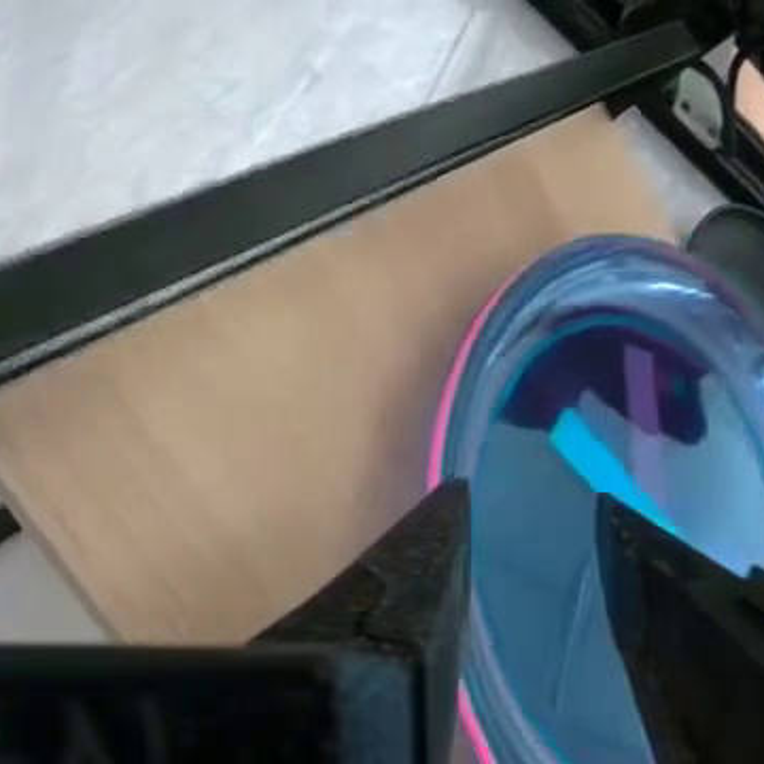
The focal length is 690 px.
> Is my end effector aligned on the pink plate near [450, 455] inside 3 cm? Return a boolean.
True
